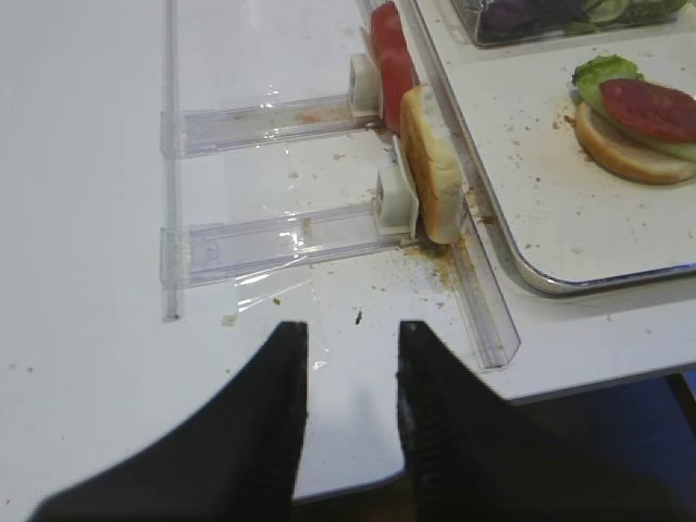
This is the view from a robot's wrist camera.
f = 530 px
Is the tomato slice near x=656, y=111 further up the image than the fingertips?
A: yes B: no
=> A
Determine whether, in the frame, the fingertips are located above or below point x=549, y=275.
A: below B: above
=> A
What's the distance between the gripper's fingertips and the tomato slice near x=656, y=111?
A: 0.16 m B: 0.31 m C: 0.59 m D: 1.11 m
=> B
